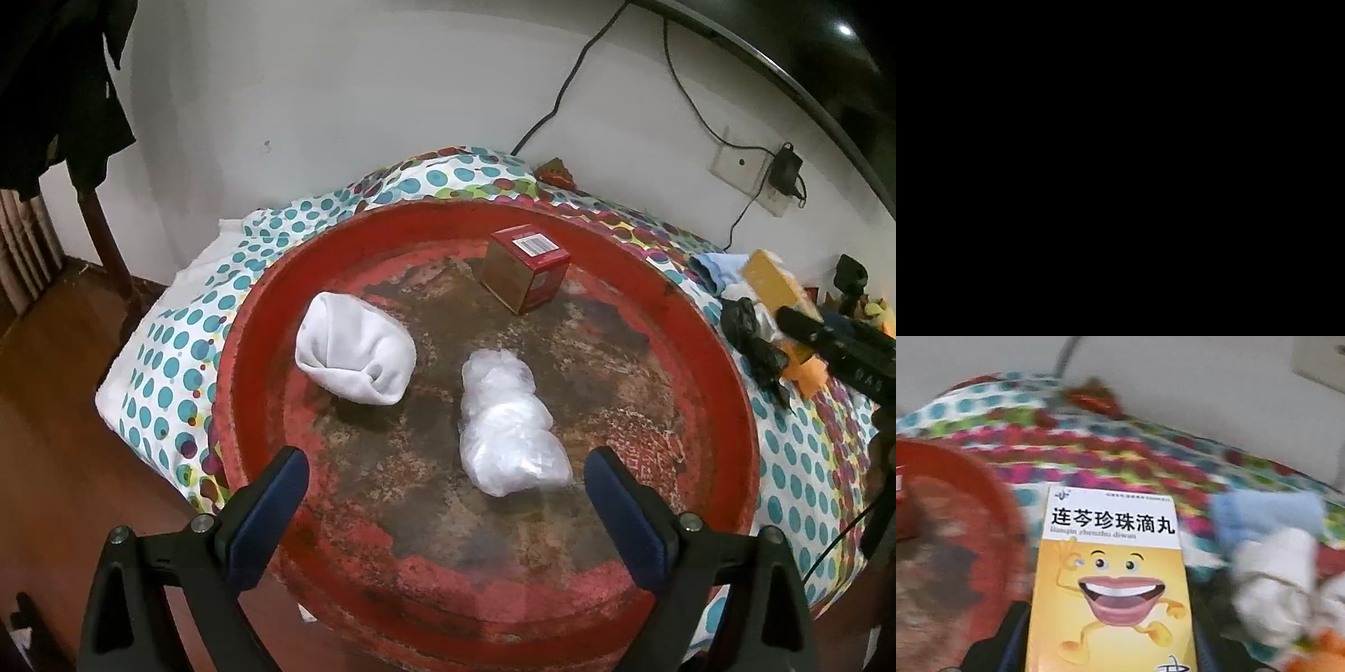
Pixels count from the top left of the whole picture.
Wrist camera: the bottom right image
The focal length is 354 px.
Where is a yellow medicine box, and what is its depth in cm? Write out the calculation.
Pixel: (1110, 606)
Endpoints: (1032, 602), (1191, 612)
Apparent span = sqrt((1191 - 1032)**2 + (612 - 602)**2) = 159 px
Real span ~ 5.2 cm
Depth = focal length * real span / apparent span = 354 * 5.2 / 159 = 11.6 cm
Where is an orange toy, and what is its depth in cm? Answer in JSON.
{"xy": [1334, 666], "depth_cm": 15.4}
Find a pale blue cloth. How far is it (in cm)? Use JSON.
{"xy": [1268, 517], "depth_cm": 26.3}
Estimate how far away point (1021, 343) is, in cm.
45.9
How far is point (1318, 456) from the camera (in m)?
0.352
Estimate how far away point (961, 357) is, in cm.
52.7
